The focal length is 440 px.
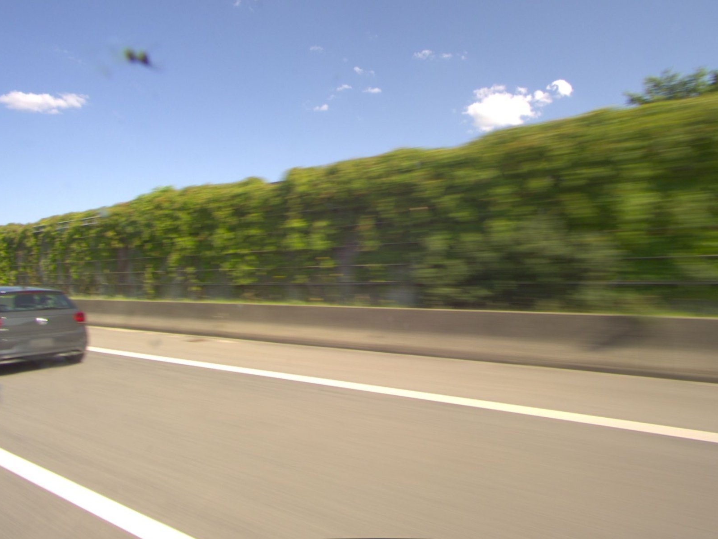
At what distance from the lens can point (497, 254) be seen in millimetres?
9233

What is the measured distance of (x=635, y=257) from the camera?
27.0 ft

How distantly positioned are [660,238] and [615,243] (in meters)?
0.77

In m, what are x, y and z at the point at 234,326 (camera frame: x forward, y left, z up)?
(11.87, 3.30, -1.46)

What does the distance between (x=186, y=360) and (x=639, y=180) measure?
359 inches

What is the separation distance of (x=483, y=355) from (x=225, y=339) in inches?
265

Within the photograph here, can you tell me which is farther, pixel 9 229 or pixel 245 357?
pixel 9 229

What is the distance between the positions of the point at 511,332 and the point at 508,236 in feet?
7.45

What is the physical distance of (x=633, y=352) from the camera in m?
6.74

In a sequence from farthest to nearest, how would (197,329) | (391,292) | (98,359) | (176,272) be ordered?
(176,272) > (197,329) > (391,292) > (98,359)

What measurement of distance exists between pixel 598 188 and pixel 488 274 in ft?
8.79

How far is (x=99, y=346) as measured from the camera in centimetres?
749

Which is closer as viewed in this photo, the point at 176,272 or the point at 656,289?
the point at 656,289

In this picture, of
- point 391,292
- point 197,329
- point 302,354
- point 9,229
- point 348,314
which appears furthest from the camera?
point 9,229

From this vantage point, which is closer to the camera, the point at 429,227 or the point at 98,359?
the point at 98,359

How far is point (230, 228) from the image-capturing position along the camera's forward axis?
48.5 ft

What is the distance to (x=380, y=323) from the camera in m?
9.45

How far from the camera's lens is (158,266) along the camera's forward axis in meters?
17.3

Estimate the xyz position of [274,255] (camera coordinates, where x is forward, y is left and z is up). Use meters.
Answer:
(13.62, 2.57, 0.41)

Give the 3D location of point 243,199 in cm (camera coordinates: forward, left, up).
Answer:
(1407, 361, 212)

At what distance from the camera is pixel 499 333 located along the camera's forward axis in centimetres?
796

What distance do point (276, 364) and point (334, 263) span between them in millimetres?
4748

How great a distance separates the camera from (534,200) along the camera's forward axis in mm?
9173
